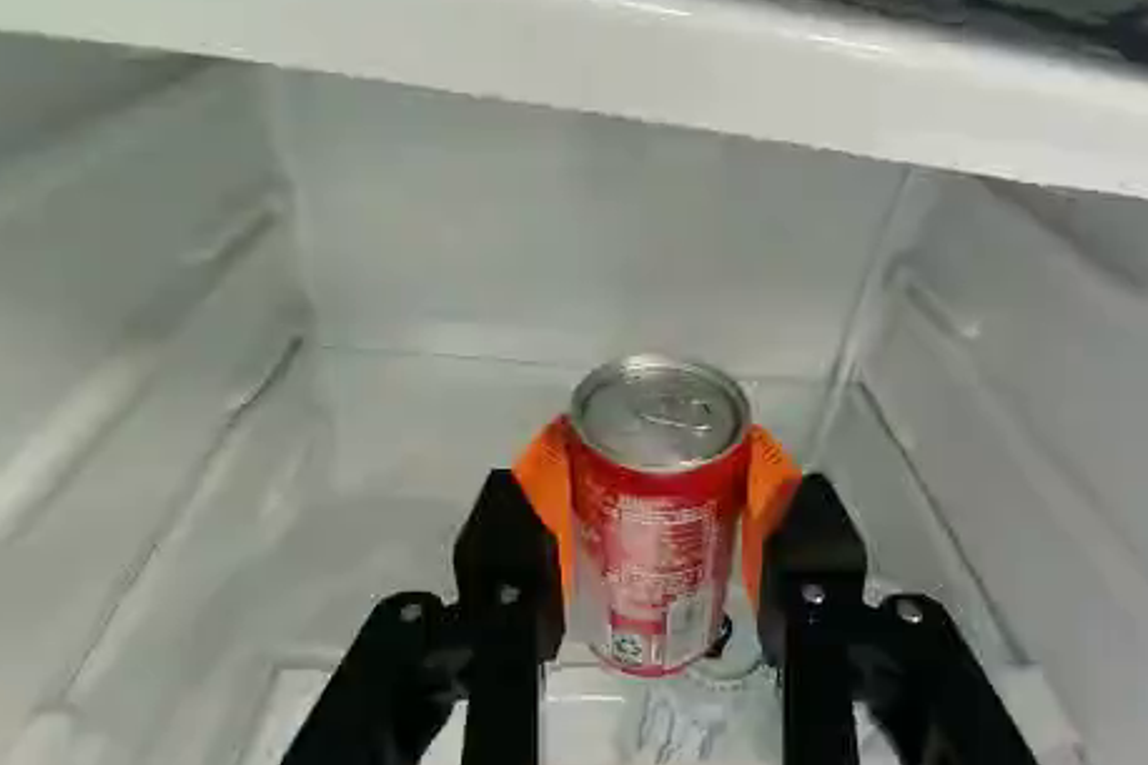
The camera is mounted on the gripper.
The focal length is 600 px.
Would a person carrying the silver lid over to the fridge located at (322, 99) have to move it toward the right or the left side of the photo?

Left.

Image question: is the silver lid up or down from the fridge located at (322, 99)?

Down.

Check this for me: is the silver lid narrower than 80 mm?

Yes.

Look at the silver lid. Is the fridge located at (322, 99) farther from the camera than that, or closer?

Farther.

